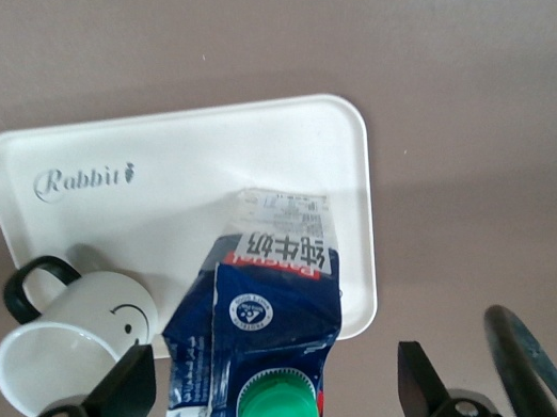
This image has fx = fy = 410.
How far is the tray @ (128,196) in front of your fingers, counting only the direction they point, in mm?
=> 183 mm
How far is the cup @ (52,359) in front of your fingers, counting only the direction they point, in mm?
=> 153 mm
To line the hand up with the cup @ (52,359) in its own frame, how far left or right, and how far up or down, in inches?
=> Left: 7.3 in, down: 3.4 in
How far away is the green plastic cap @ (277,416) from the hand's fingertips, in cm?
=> 2.5 cm
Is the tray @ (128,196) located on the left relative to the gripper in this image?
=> Yes
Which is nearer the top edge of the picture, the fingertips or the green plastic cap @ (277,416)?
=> The fingertips
